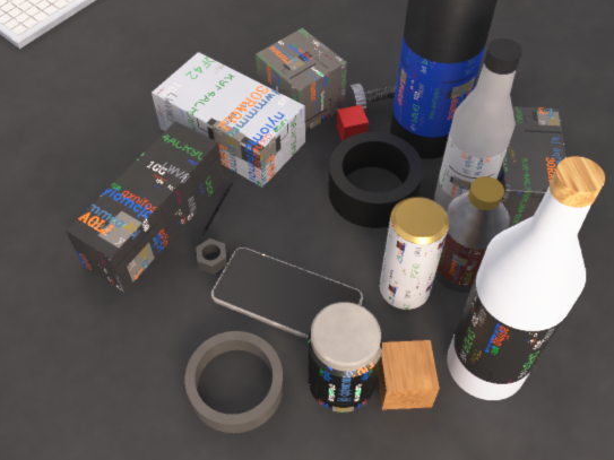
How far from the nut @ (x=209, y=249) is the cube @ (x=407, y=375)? 26.2 cm
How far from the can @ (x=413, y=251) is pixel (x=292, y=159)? 26.4 cm
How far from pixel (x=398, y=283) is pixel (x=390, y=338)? 6.4 cm
